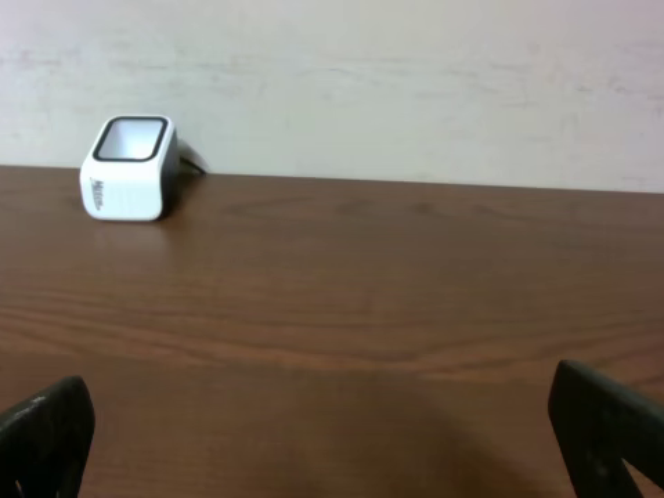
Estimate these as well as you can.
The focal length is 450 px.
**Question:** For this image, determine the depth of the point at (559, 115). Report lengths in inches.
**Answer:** It's about 21.4 in away.

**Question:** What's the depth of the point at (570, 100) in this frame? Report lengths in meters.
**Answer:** It's roughly 0.534 m from the lens.

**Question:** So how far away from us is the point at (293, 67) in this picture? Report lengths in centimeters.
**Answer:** I'd say 52.4 cm.

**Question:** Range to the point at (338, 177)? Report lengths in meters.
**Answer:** The depth is 0.594 m.

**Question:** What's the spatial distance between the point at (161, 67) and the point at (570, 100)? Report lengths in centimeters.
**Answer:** Just about 48.7 cm.

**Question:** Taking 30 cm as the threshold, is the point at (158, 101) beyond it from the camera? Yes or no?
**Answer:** Yes

